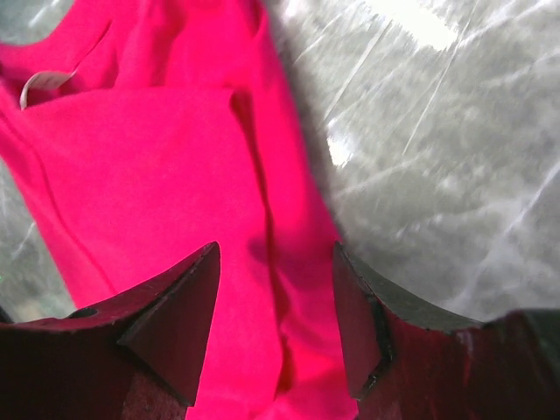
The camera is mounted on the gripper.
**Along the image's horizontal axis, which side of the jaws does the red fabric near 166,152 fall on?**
left

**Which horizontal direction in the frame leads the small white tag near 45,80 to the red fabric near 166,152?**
right

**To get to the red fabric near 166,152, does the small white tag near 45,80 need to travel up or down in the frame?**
down

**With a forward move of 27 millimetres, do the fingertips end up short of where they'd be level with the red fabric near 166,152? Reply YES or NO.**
YES

